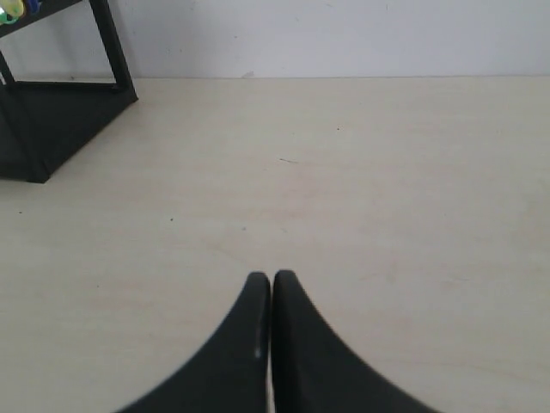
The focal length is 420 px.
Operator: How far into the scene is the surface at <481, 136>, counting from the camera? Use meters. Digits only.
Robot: 0.488
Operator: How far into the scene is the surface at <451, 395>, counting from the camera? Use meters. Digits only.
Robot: 0.258
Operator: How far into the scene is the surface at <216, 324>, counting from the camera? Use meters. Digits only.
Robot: 0.315
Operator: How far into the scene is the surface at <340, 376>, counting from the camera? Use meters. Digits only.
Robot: 0.068
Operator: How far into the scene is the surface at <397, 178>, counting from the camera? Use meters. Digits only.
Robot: 0.438
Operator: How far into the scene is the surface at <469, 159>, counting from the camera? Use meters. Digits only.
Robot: 0.453
